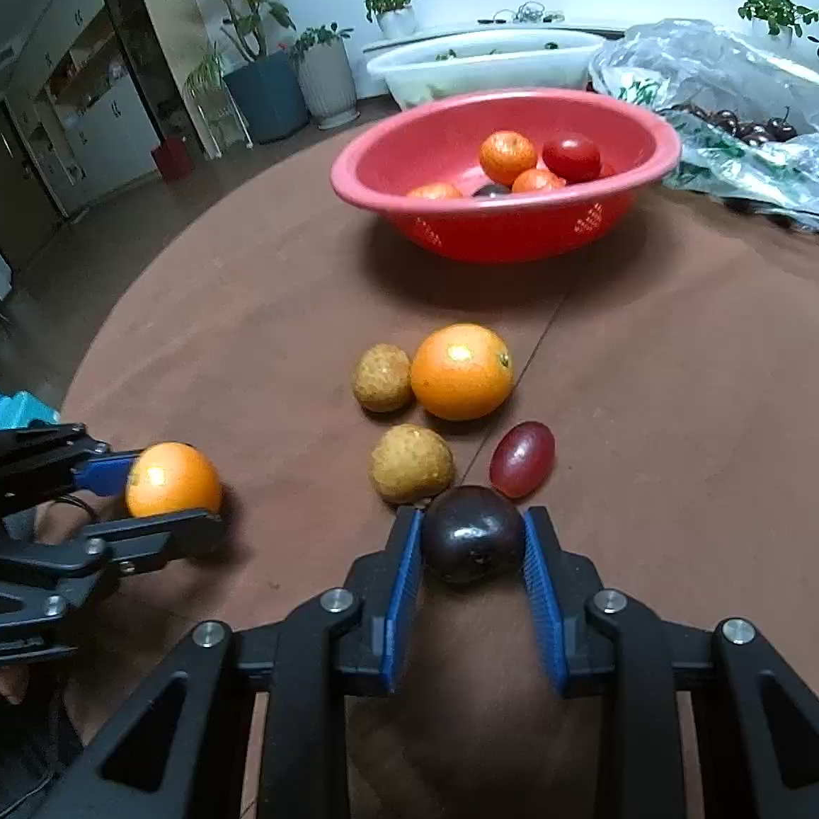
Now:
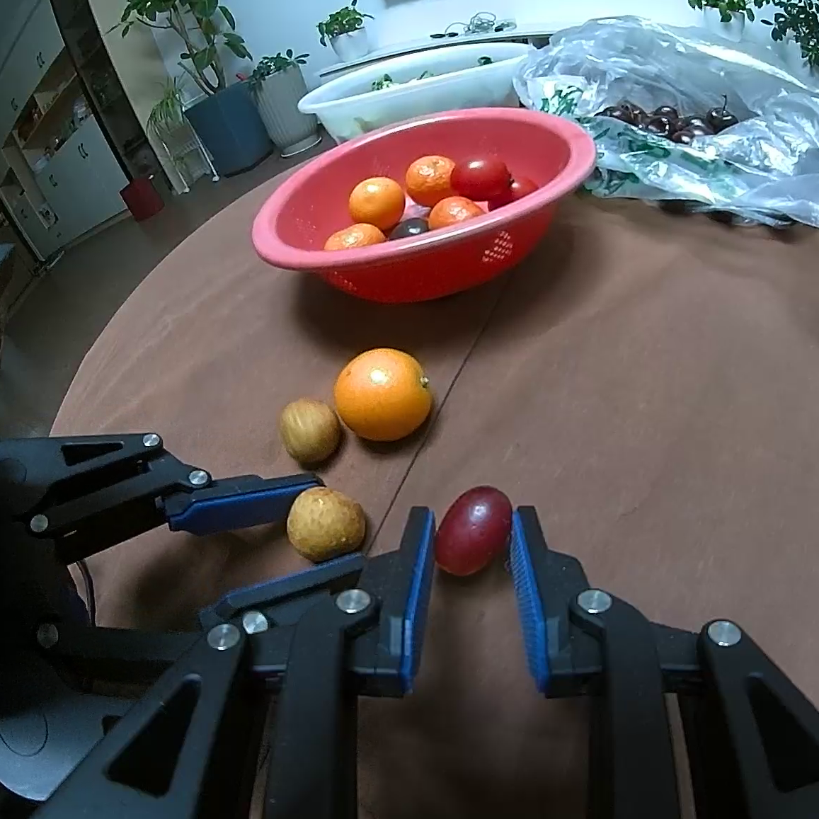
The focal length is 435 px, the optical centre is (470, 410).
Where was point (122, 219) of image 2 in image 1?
[151, 179]
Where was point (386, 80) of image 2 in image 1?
[450, 54]
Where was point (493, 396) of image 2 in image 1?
[581, 357]
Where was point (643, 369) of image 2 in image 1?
[719, 348]
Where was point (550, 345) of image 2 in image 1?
[633, 317]
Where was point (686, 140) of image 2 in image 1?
[755, 144]
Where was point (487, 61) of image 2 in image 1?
[554, 46]
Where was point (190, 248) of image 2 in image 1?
[240, 199]
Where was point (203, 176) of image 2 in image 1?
[237, 142]
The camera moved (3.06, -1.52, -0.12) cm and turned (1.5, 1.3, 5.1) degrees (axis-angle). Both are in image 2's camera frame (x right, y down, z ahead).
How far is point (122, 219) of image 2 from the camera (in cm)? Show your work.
Same point in image 1: (151, 179)
Lens distortion: too large to triangulate
Estimated depth ≈ 241.6 cm
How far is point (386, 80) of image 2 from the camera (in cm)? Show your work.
Same point in image 1: (450, 54)
Lens distortion: too large to triangulate
Estimated depth ≈ 38.9 cm
